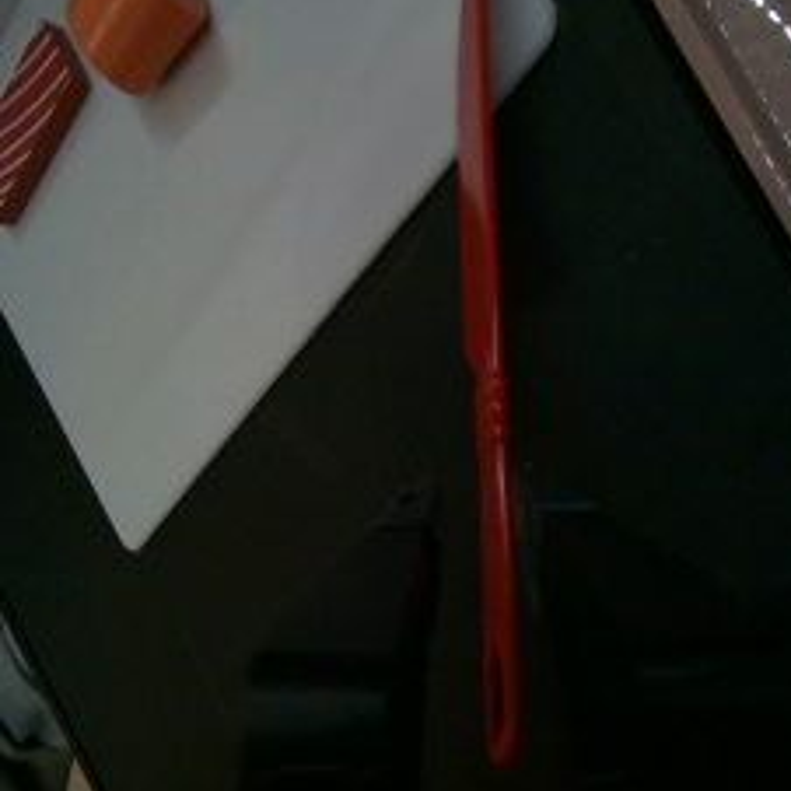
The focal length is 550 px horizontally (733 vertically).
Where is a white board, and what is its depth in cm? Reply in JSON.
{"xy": [264, 267], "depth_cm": 22.7}
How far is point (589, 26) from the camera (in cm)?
18.1
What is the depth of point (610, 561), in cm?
9.2
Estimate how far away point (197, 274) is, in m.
0.237
